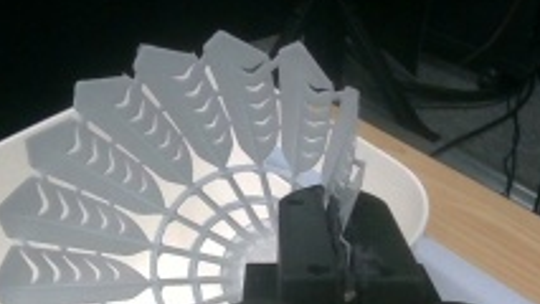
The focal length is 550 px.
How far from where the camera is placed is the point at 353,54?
1.537 m

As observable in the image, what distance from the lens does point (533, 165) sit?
1384mm

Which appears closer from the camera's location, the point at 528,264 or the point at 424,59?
the point at 528,264

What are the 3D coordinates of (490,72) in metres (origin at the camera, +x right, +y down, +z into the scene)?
(0.610, -0.218, 1.546)

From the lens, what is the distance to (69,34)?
1189mm

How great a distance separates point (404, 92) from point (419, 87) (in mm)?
49

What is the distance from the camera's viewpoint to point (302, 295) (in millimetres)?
78

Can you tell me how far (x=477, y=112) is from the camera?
5.102ft

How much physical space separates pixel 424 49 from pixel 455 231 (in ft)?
3.924

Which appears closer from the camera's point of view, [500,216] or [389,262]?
[389,262]

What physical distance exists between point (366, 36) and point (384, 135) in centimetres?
99.7

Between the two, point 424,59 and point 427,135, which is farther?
point 424,59

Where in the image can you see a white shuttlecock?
(143, 236)

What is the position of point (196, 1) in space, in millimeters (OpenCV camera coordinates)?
(-178, -361, 1373)

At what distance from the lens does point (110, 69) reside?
1.294m

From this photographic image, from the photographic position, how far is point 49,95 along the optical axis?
121.6cm

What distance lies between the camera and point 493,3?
135.5 centimetres

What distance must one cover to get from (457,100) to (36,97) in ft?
3.602
